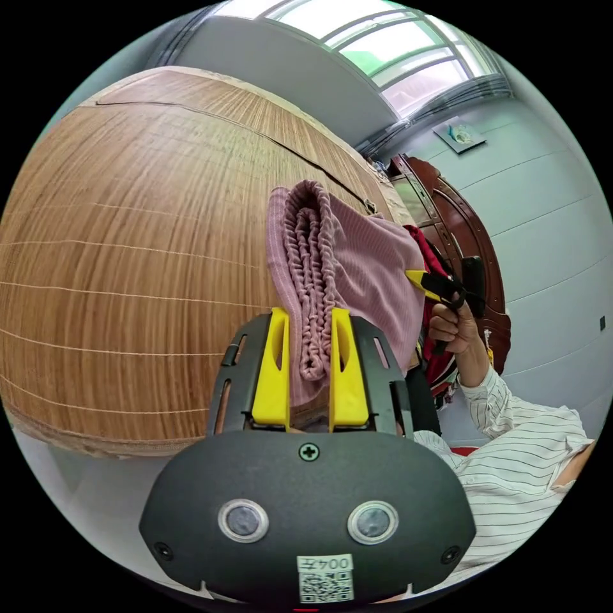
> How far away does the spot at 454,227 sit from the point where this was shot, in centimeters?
The spot at 454,227 has a depth from the camera of 123.5 cm.
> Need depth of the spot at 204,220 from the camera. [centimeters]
The spot at 204,220 sits 26.0 cm from the camera.
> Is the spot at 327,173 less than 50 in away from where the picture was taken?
yes
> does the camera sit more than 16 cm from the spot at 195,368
yes
